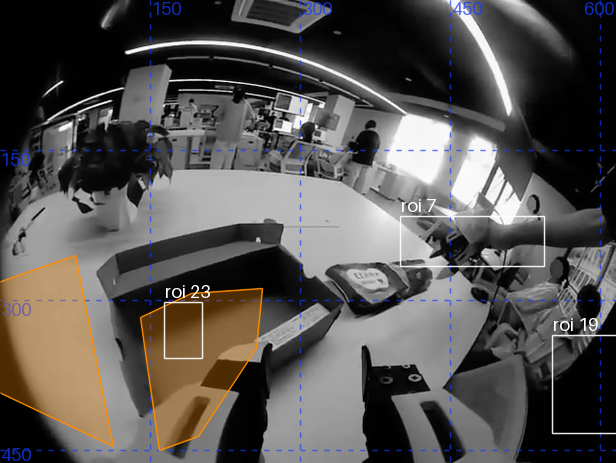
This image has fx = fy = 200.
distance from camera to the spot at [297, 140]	218 cm
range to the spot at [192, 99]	343 cm
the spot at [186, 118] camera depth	317 cm
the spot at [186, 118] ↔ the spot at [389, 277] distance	511 cm
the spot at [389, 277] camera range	46 cm
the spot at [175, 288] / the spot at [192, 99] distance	593 cm
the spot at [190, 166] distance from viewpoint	257 cm
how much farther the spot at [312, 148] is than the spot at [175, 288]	215 cm
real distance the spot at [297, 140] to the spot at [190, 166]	180 cm
